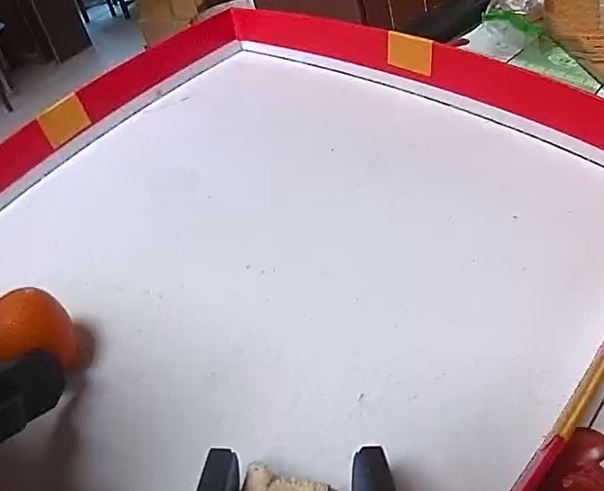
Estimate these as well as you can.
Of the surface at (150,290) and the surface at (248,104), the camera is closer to the surface at (150,290).
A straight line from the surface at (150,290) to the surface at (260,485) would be nine centimetres long.
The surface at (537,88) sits twenty-one centimetres from the camera.
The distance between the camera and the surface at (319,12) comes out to one hundred forty-nine centimetres.
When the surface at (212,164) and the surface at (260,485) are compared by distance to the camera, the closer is the surface at (260,485).
